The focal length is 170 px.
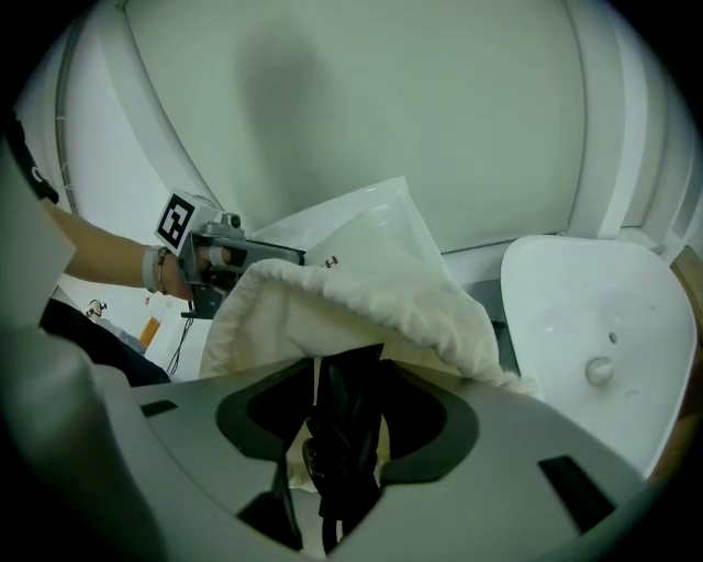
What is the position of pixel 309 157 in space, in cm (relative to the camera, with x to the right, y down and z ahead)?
(-13.6, -39.4, 45.6)

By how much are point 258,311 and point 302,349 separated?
38 mm

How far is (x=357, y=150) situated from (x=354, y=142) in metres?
0.028

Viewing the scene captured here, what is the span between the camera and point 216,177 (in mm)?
506

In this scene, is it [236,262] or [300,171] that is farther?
[300,171]

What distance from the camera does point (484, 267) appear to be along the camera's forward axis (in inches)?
21.28

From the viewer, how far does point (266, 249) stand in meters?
0.157

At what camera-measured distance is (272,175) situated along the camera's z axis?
0.502 metres

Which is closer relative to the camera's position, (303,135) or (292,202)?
(303,135)

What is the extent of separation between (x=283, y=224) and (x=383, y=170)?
0.356 metres

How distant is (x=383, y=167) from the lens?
460 millimetres

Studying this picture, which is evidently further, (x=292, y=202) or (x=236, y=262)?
(x=292, y=202)

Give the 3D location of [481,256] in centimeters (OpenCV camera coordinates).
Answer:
(52.7, -9.5, 57.0)

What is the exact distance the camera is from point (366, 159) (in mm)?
448

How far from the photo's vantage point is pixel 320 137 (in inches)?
16.18

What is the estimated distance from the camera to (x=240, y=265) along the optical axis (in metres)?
0.152

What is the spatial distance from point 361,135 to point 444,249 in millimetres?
523
